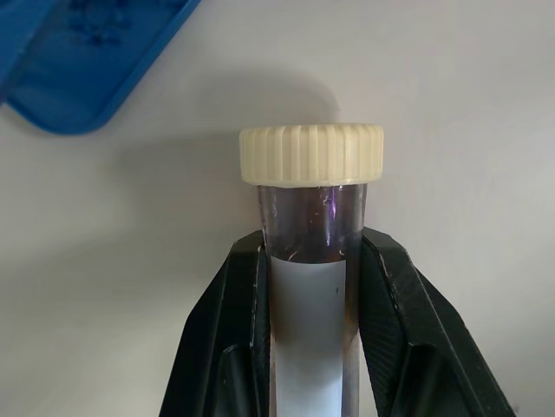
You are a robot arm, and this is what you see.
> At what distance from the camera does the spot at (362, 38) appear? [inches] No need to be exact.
about 4 inches
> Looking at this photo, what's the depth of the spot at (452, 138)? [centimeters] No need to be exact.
about 10 centimeters
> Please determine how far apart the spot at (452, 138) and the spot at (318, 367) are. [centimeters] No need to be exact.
about 7 centimeters
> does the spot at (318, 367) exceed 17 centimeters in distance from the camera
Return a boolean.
false
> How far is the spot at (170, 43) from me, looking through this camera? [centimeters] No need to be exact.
about 9 centimeters
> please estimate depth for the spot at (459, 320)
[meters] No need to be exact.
about 0.06 meters
